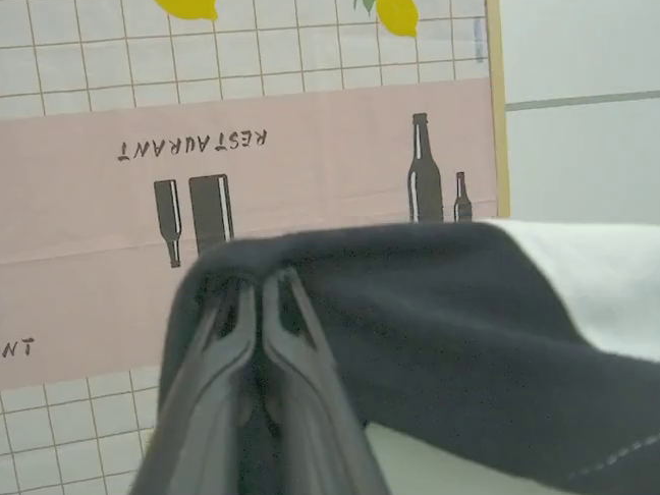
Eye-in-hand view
Input: I need the actual distance from the point at [53, 163] to the point at [651, 31], not the on-screen one.
[A] 1153 millimetres [B] 516 millimetres [C] 771 millimetres
Output: [C]
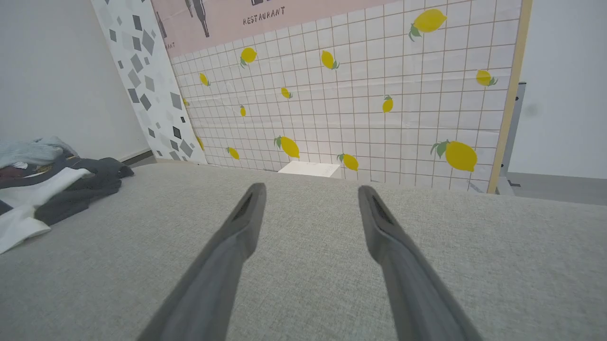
Input: I need the actual distance from the garment near [42, 189] to the lemon-print tiled panel near [355, 94], not the on-screen one.
[A] 399 millimetres [B] 749 millimetres
Output: [B]
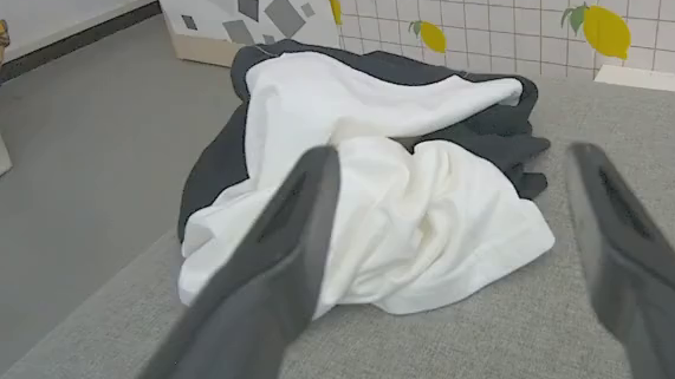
Input: I need the actual distance from the garment near [413, 213] to the point at [157, 83], not the on-screen one.
[A] 1441 millimetres [B] 891 millimetres [C] 550 millimetres
Output: [A]
